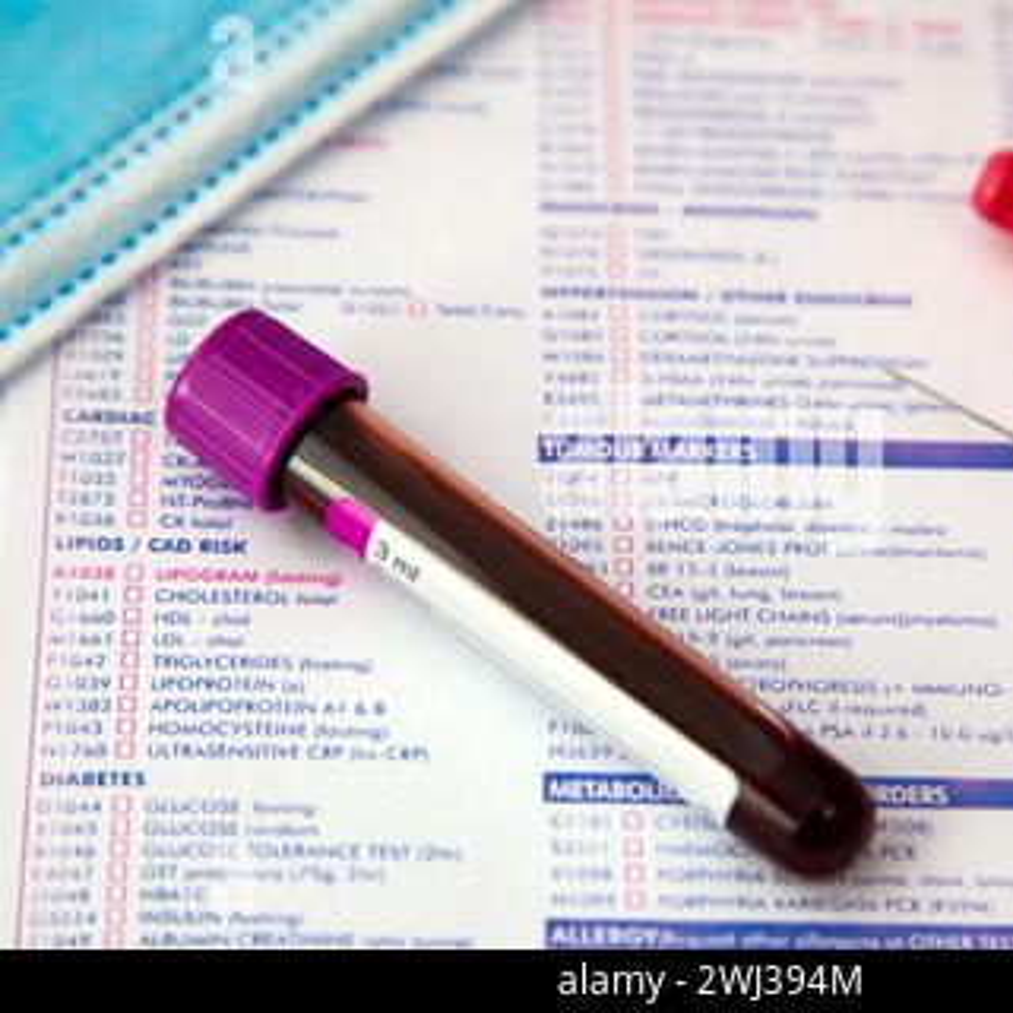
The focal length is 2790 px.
The distance from the camera to the white label on tube at (552,669) is 260 mm.
Along the camera's viewing axis, the purple tube cap at (254,400) is 268 mm out.
The blood sample tube at (508,590) is at a depth of 262 mm.
Taking depth into account, the blood sample tube at (508,590) and the purple tube cap at (254,400) are 31 mm apart.
